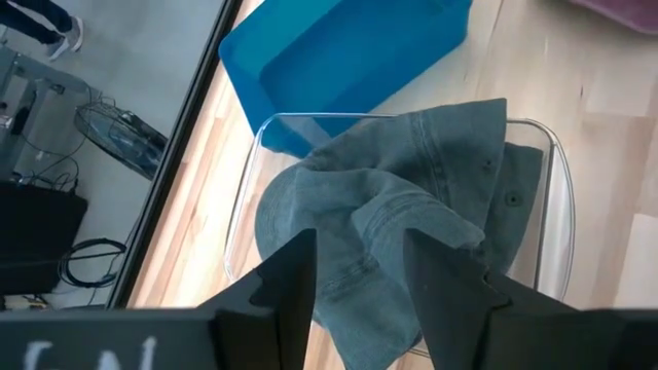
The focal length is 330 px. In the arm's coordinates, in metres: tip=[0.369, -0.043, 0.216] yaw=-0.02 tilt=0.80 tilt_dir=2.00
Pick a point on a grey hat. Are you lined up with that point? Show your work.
Grey hat: at (412, 195)
Going straight down, the gripper lands at: (444, 287)
Gap right in the picture ≈ 0.006 m (measured parallel to the ground, though from here the point appears left of the landing spot)
Gap up in the picture ≈ 0.037 m
Picture right, in the arm's axes = (cos(yaw), sin(yaw)) = (cos(-0.02), sin(-0.02)) = (1.000, -0.020)
Picture up, in the arm's axes = (-sin(yaw), cos(yaw)) = (0.020, 1.000)
Move = gap right × picture right + gap up × picture up = 0.006 × (1.000, -0.020) + 0.037 × (0.020, 1.000) = (0.007, 0.037) m
New position = tip + move = (0.369, -0.043) + (0.007, 0.037) = (0.376, -0.006) m
Distance to move = √(0.007² + 0.037²) = 0.038 m
Lined up (within 0.02 m)? 0.038 ≥ 0.02, so no
